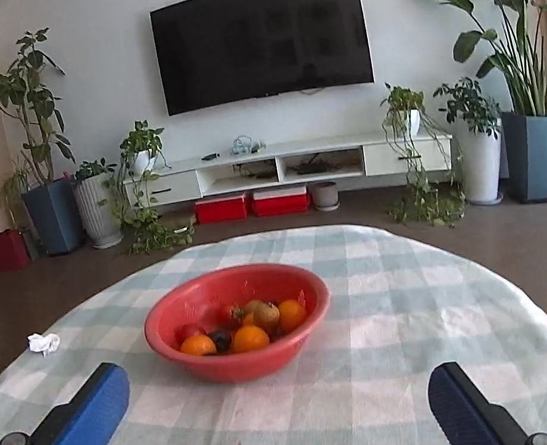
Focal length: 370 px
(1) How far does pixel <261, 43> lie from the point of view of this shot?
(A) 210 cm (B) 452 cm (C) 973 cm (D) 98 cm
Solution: A
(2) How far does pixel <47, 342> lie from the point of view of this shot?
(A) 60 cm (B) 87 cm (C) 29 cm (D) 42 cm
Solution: D
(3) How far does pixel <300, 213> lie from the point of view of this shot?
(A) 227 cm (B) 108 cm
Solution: A
